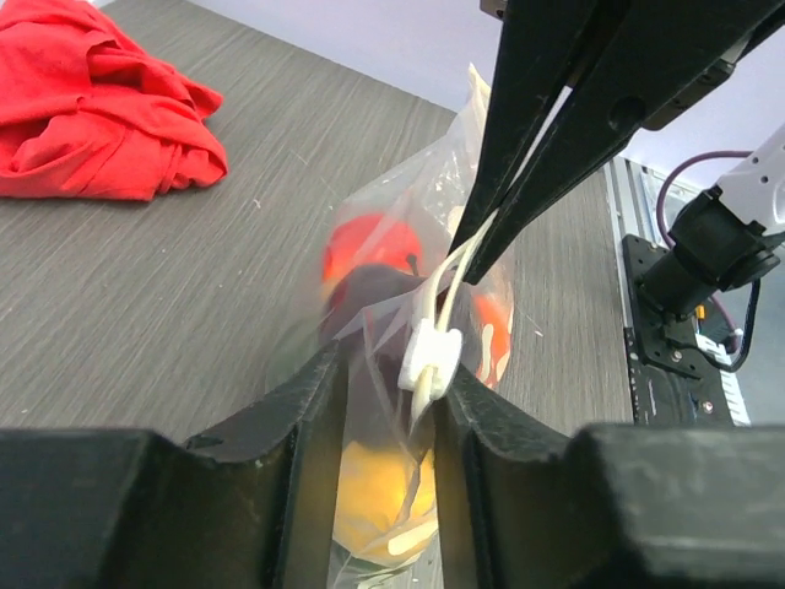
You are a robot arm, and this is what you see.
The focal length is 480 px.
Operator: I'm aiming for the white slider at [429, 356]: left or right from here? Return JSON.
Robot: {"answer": "right"}
